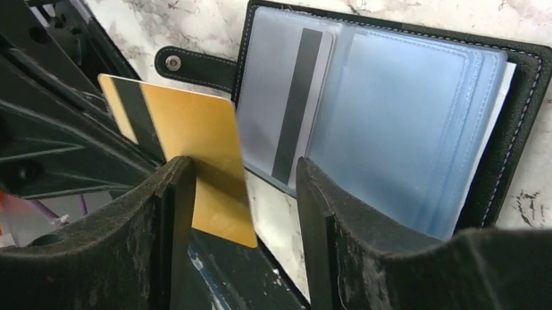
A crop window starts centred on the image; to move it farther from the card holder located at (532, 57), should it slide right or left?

left

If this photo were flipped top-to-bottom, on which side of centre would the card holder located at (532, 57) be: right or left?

right

